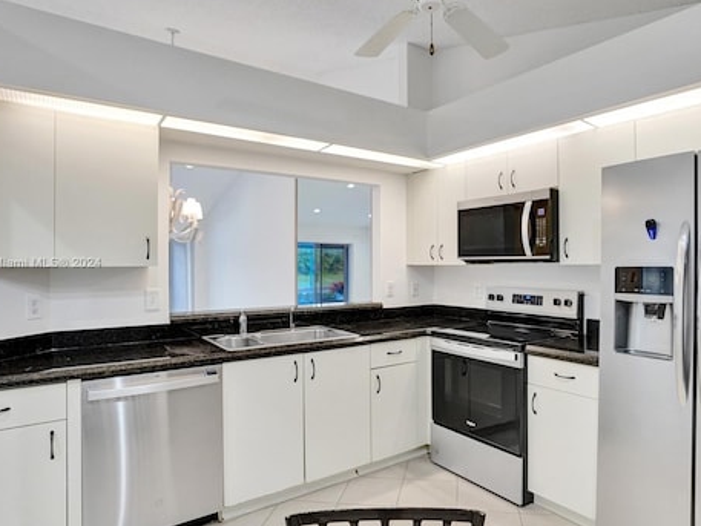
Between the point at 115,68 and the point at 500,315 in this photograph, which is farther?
the point at 500,315

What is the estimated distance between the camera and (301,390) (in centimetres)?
278

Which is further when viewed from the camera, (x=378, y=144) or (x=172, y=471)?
(x=378, y=144)

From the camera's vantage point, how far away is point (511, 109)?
8.96ft

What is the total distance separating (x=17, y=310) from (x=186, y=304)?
314 centimetres

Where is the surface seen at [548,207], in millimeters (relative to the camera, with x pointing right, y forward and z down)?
(1181, 2687, -329)

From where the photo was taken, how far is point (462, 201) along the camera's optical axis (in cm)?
333

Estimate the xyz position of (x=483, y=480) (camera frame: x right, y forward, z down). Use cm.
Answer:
(82, 281, 133)

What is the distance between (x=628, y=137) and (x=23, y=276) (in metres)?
3.21

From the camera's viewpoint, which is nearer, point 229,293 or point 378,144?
point 378,144

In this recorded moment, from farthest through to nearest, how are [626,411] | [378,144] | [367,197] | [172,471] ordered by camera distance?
[367,197]
[378,144]
[172,471]
[626,411]

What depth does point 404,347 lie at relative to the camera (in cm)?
318

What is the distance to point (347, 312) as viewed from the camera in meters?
3.65

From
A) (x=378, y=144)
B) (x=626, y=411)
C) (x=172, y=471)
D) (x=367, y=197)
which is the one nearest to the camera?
(x=626, y=411)

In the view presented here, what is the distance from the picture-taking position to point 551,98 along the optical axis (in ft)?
8.17

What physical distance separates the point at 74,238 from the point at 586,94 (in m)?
2.66

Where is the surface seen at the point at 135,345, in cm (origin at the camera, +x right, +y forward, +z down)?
(-122, 283, 48)

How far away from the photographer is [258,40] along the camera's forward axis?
3.32 meters

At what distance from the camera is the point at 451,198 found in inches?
136

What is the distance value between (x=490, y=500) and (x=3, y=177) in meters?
3.00

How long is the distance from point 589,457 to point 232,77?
2.74 metres

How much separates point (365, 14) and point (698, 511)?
3044mm

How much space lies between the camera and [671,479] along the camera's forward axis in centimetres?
181
